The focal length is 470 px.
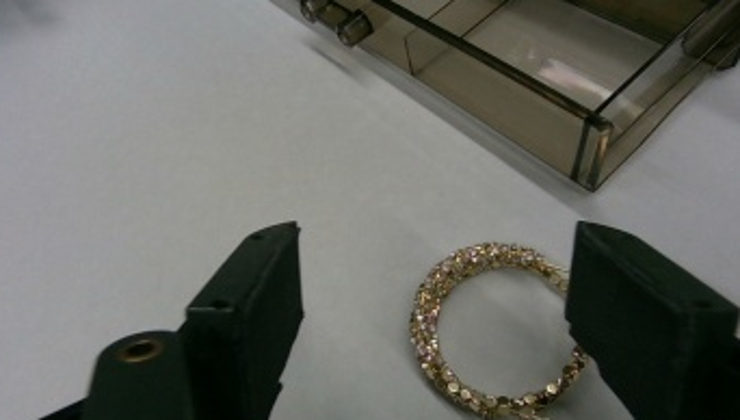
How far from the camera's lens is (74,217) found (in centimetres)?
17.5

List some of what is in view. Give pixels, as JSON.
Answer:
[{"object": "gold beaded bracelet", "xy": [427, 323]}]

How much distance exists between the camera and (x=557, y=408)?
108 millimetres

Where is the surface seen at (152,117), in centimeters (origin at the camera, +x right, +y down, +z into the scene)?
(-8.8, -3.7, 19.7)

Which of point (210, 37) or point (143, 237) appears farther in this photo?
point (210, 37)

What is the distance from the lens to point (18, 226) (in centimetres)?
17.8

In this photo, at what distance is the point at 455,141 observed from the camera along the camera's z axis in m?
0.157

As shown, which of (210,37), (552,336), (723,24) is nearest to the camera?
(552,336)

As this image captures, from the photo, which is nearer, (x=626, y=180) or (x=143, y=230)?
(x=626, y=180)

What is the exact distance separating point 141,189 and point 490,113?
0.416ft

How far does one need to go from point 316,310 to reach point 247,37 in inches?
5.40

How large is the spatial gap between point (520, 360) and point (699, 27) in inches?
4.12

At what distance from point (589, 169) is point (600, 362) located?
6.4 cm

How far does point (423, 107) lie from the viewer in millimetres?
169

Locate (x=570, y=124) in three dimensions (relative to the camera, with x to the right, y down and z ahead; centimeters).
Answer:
(5.2, -2.2, 12.1)

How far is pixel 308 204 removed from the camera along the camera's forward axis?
15.6 centimetres

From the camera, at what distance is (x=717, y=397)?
62 millimetres

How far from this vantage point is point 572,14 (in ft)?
0.584
